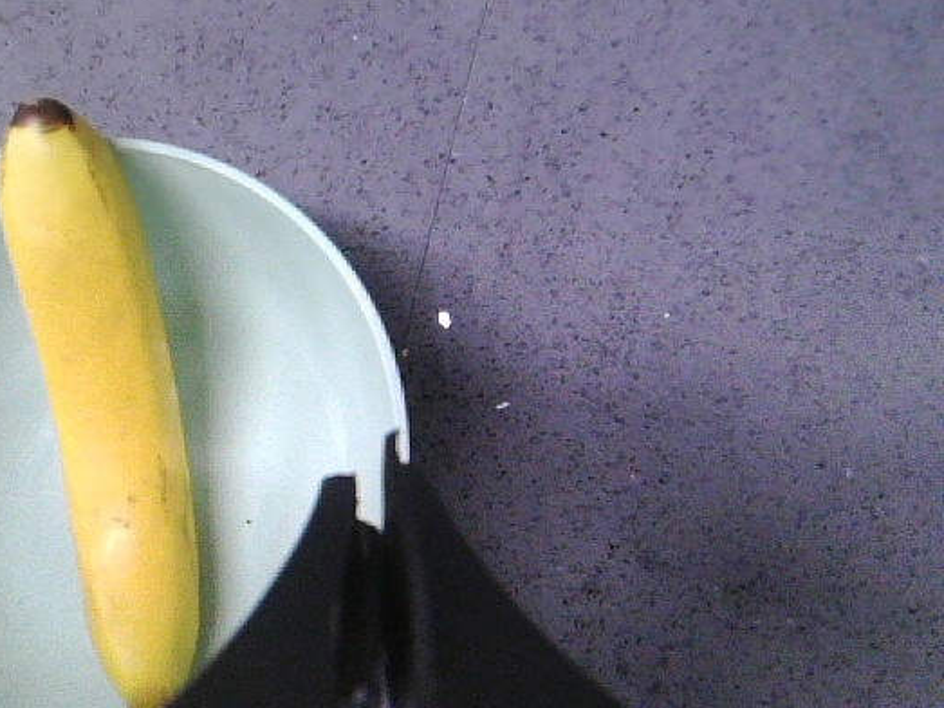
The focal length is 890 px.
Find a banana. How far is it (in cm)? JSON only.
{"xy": [74, 241], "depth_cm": 25.1}
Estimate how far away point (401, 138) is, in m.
0.366
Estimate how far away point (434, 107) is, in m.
0.369
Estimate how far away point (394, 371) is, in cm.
23.7
